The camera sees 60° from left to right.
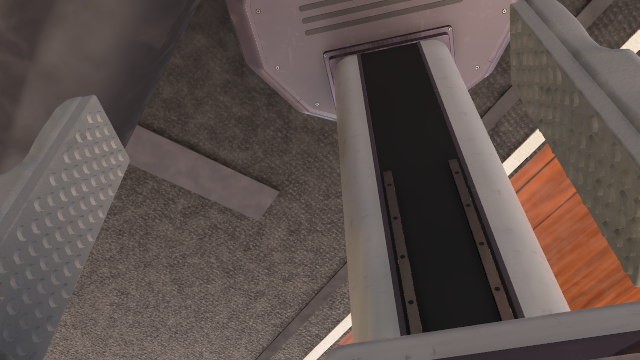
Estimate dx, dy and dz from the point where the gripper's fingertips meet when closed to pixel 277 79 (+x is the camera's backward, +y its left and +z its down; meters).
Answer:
(-0.877, 0.073, -0.160)

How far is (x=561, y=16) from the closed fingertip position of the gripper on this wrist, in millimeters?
62

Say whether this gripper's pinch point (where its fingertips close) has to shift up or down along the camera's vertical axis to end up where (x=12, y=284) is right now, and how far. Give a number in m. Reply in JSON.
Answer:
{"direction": "down", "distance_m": 0.042}

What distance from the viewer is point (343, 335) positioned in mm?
1861

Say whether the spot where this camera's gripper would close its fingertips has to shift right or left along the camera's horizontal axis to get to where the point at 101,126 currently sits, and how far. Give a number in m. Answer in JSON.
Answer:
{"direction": "left", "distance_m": 0.052}

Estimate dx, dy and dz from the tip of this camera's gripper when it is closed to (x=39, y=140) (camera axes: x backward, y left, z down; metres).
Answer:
(0.015, 0.061, 0.014)

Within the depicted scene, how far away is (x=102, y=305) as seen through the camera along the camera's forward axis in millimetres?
1747

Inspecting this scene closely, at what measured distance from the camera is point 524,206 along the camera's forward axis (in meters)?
1.55

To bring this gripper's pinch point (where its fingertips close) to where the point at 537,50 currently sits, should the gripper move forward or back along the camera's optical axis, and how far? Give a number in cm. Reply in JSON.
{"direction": "back", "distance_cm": 2.8}

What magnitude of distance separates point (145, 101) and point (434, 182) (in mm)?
339

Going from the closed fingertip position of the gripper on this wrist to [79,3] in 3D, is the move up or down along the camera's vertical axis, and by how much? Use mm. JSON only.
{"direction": "up", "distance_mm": 97}

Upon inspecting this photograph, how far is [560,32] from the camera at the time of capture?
114mm

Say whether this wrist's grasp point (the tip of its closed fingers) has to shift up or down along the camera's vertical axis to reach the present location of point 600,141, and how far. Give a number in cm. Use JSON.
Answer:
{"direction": "down", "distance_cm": 1.7}

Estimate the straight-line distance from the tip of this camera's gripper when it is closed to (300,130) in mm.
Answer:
1225

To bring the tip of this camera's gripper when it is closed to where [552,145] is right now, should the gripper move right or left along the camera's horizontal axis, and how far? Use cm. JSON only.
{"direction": "right", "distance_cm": 5.3}

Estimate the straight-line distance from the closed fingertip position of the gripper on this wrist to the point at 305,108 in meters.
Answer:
0.92

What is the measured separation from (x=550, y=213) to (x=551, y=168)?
0.532 feet

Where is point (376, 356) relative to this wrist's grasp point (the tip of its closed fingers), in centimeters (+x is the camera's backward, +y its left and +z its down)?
(-14.9, -3.4, 11.6)

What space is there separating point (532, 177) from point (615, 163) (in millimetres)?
1495

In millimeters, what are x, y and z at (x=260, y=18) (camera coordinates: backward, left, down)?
(-950, 101, -275)
